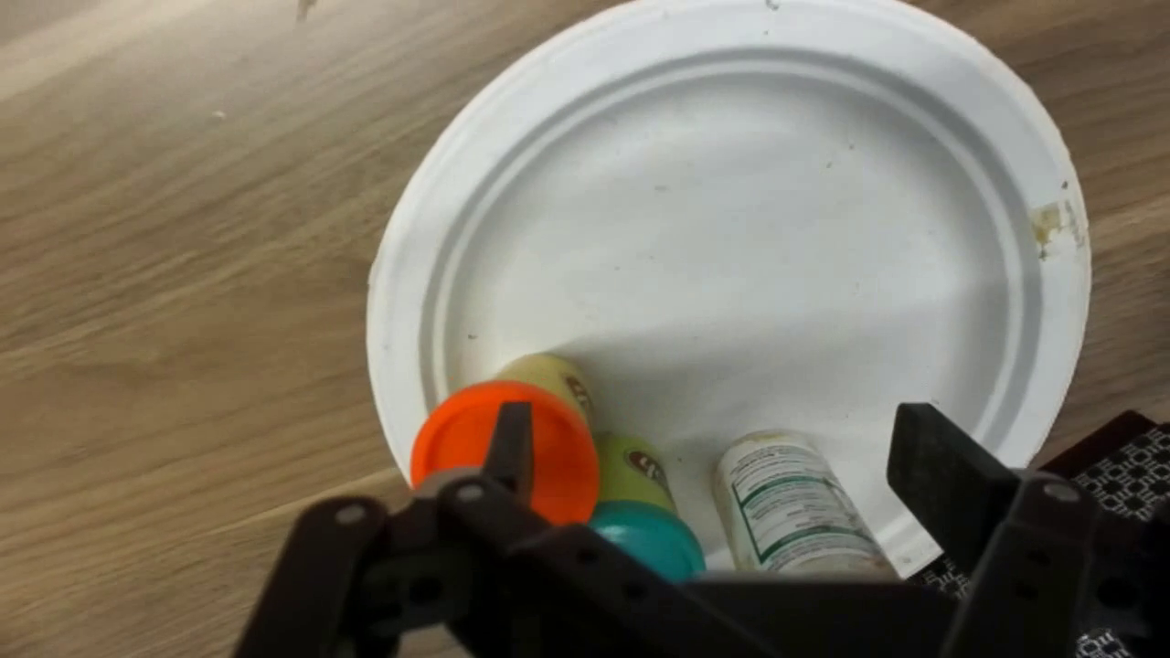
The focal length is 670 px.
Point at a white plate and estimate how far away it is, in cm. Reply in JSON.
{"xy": [749, 200], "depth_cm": 20.4}
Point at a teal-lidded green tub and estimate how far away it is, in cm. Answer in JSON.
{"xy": [635, 474], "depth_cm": 20.8}
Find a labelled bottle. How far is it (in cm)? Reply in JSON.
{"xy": [793, 507], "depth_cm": 19.7}
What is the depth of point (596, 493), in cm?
17.6
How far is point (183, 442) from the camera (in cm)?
23.5
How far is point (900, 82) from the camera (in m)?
0.176
